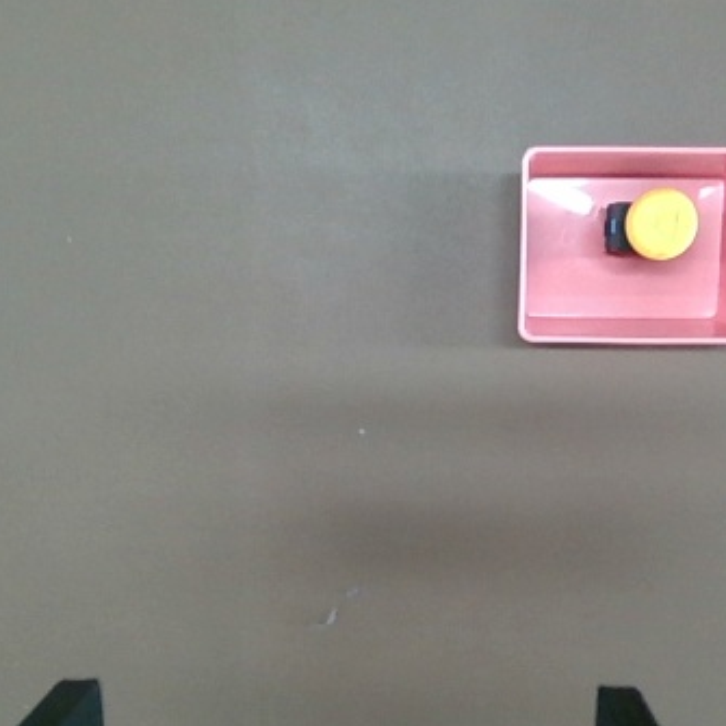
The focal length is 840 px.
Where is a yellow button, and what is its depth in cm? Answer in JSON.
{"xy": [659, 224], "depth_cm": 45.8}
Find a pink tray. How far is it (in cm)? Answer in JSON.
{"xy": [584, 295], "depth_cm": 54.4}
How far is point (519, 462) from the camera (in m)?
0.565
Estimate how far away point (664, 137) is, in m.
0.529
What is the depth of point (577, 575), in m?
0.577
